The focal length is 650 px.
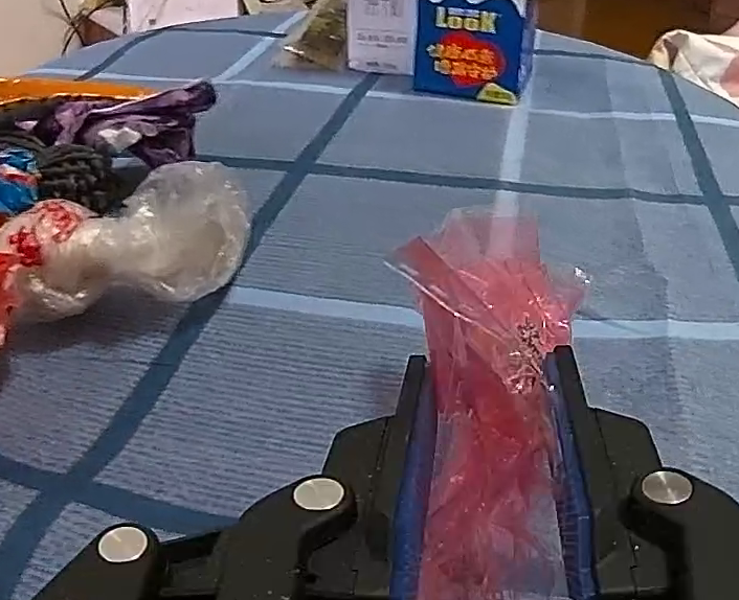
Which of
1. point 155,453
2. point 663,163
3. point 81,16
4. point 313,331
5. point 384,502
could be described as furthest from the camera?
point 81,16

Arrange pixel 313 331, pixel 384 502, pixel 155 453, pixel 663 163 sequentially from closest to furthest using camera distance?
pixel 384 502 → pixel 155 453 → pixel 313 331 → pixel 663 163

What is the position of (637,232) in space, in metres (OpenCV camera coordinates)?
(0.117, -0.028, 0.265)

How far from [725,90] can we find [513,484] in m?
0.693

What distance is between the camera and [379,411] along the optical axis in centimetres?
19.9

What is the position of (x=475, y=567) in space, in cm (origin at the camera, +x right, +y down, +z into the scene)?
(1.8, 5.1, 11.4)

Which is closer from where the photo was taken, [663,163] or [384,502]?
[384,502]

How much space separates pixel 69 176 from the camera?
0.891 ft

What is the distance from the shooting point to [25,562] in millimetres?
144

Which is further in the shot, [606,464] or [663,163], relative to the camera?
[663,163]

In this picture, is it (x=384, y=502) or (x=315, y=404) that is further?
(x=315, y=404)

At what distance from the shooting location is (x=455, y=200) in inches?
11.74

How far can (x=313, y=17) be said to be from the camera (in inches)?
19.16

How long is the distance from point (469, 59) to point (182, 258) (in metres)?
0.247

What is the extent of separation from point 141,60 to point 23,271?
1.009ft

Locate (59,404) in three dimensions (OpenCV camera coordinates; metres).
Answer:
(-0.105, 0.037, 0.198)

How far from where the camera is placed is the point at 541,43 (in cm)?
48.0

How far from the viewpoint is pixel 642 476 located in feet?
0.260

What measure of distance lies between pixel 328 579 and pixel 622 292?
19.5 cm

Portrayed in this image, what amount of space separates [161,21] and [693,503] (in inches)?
52.10

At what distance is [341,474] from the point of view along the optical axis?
0.088 metres

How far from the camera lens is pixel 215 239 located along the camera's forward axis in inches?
9.36

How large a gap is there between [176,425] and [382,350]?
0.242 feet
